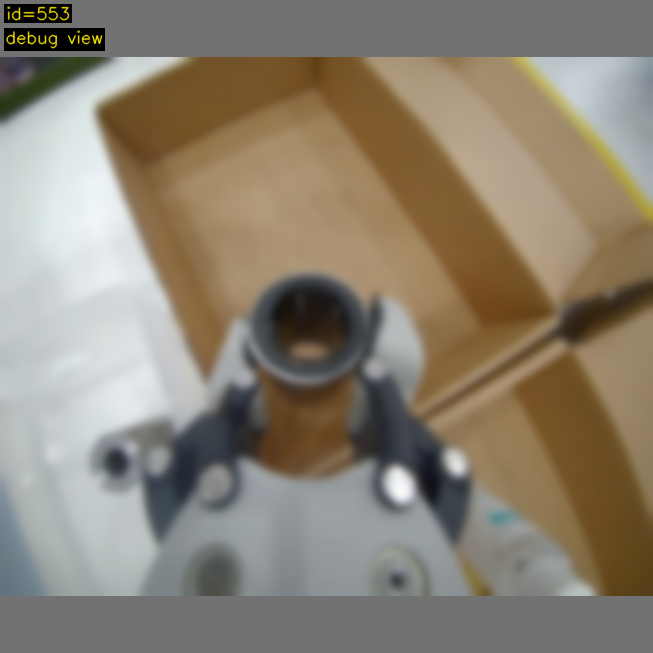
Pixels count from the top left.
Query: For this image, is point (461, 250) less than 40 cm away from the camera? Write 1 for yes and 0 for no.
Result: 1
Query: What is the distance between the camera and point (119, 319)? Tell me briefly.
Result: Estimated at 13.9 cm.
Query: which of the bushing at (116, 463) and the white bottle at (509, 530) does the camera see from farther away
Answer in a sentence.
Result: I think the bushing.
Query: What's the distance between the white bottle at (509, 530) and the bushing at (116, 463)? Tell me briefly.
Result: About 22.7 cm apart.
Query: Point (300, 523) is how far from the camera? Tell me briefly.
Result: Maybe 5.1 cm.
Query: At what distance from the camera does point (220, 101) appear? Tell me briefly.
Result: 22.7 cm from the camera.
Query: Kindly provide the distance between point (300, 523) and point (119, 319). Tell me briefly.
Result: Straight line: 14.8 cm.
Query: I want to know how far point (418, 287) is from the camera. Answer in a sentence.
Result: It's about 21.1 cm away.
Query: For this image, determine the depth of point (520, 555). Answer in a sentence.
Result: Its depth is about 9.5 cm.
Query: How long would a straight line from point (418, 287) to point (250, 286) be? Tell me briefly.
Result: About 14.7 cm apart.
